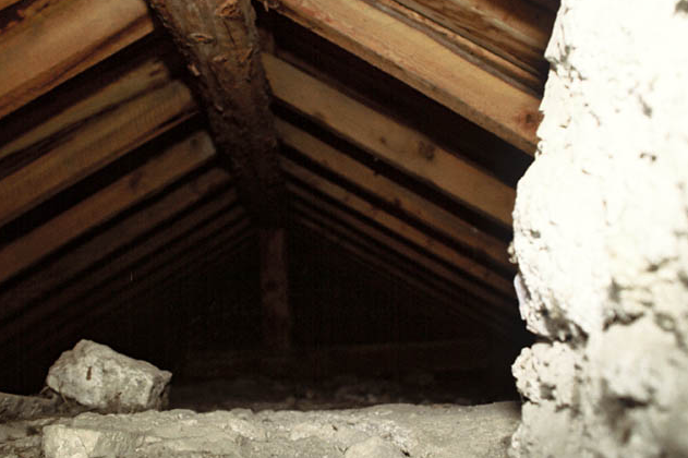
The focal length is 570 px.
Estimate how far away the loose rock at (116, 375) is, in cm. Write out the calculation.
Opposite edges: (55, 361), (163, 404)
Real size ≈ 36.2 cm
Size in the image = √((163 - 55)² + (404 - 361)²) = 116 px
Distance = focal length · real size / size in the image = 570 · 36.2 / 116 = 177.9 cm
